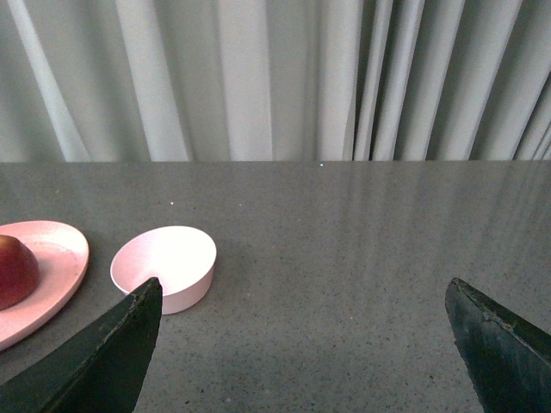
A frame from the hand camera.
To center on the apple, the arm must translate left.
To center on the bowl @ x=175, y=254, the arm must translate left.
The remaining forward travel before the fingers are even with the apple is 8.6in.
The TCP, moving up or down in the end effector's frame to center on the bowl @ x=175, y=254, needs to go 8.2in down.
